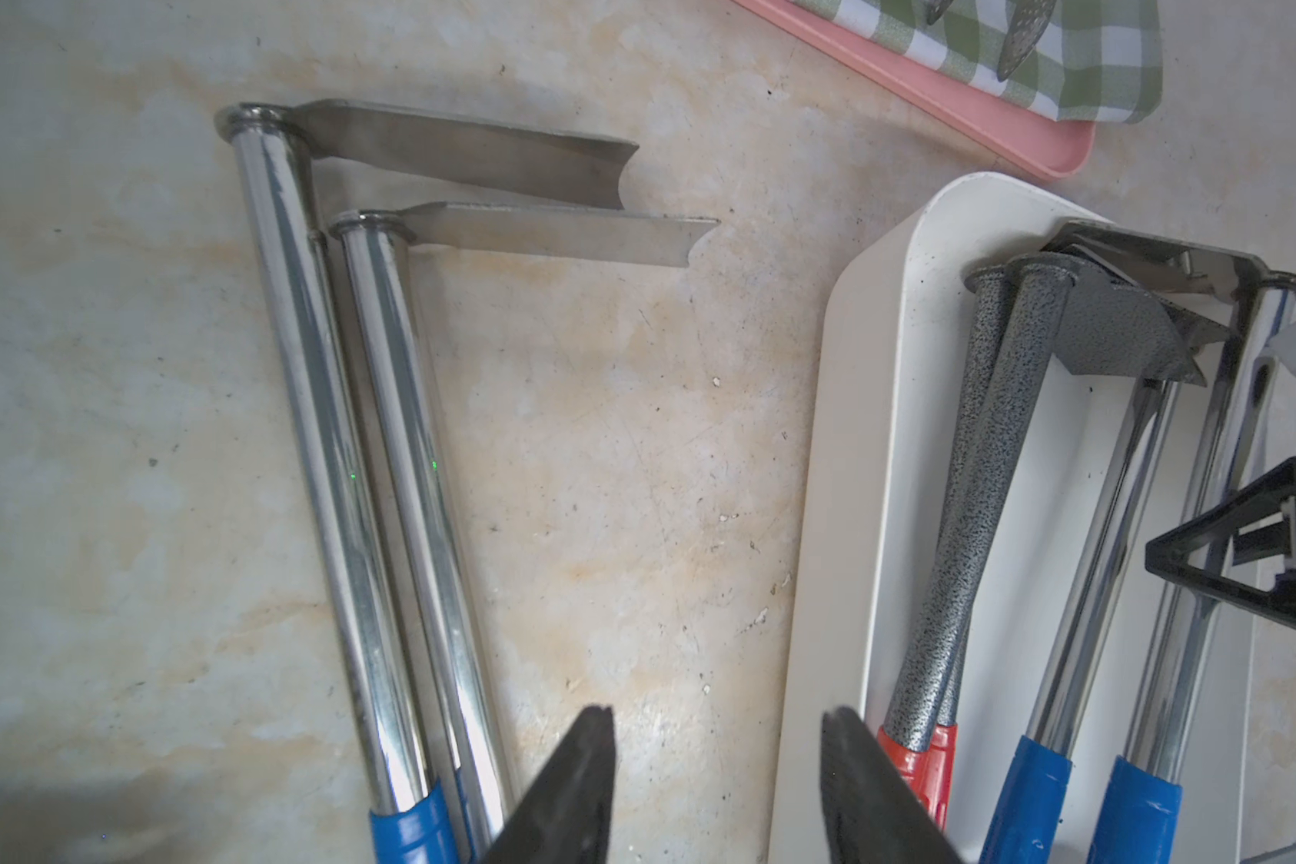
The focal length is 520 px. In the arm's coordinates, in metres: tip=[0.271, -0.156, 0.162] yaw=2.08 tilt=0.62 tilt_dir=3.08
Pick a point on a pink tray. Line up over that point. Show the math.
Pink tray: pixel (1041, 144)
Where the gripper would land: (578, 551)
Error right in the image: about 0.285 m
Error up in the image: about 0.222 m
Image right, in the arm's axes = (cos(yaw), sin(yaw)) = (cos(2.08), sin(2.08)) = (-0.487, 0.873)
Image up, in the arm's axes = (-sin(yaw), cos(yaw)) = (-0.873, -0.487)
Move = error right * image right + error up * image up = 0.285 * (-0.487, 0.873) + 0.222 * (-0.873, -0.487) = (-0.333, 0.141) m
Goal = tip + move = (0.271, -0.156) + (-0.333, 0.141) = (-0.062, -0.015) m
Length of the move = sqrt((-0.333)^2 + 0.141^2) = 0.362 m
Lined up already (within 0.02 m)? 0.362 >= 0.02, so no
